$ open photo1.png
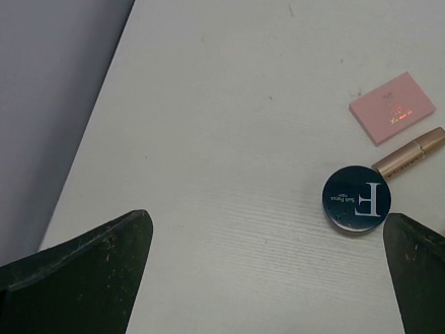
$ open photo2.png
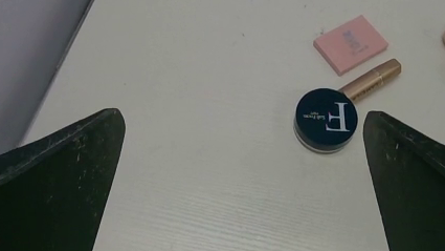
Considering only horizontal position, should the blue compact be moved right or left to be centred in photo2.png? left
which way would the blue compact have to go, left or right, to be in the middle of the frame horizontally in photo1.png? left
